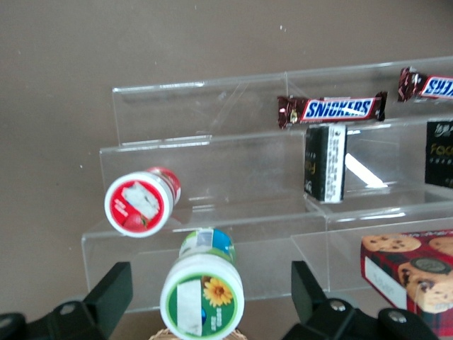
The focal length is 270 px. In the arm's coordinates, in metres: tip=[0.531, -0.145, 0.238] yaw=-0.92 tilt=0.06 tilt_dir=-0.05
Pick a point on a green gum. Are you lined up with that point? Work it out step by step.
Green gum: pixel (203, 290)
Where the gripper would land: (217, 193)
Offset right in the image ≈ -0.007 m
Offset up in the image ≈ -0.025 m
Image right, in the arm's axes = (cos(yaw), sin(yaw)) = (cos(-0.92), sin(-0.92)) = (0.606, -0.796)
Image up, in the arm's axes = (-sin(yaw), cos(yaw)) = (0.796, 0.606)
Move = offset right × image right + offset up × image up = -0.007 × (0.606, -0.796) + (-0.025) × (0.796, 0.606) = (-0.024, -0.010) m
New position = tip + move = (0.531, -0.145) + (-0.024, -0.010) = (0.507, -0.155) m
Distance to move = √((-0.024)² + (-0.010)²) = 0.026 m
Lined up (within 0.02 m)? 0.026 ≥ 0.02, so no
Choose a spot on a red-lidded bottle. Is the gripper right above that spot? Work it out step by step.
Red-lidded bottle: pixel (140, 203)
Where the gripper would land: (217, 193)
Offset right in the image ≈ -0.062 m
Offset up in the image ≈ 0.021 m (measured in the arm's xy plane; from this camera angle, the point appears below the landing spot)
Image right, in the arm's axes = (cos(yaw), sin(yaw)) = (cos(-0.92), sin(-0.92)) = (0.606, -0.796)
Image up, in the arm's axes = (-sin(yaw), cos(yaw)) = (0.796, 0.606)
Move = offset right × image right + offset up × image up = -0.062 × (0.606, -0.796) + 0.021 × (0.796, 0.606) = (-0.021, 0.062) m
New position = tip + move = (0.531, -0.145) + (-0.021, 0.062) = (0.510, -0.083) m
Distance to move = √((-0.021)² + 0.062²) = 0.065 m
Lined up (within 0.02 m)? 0.065 ≥ 0.02, so no
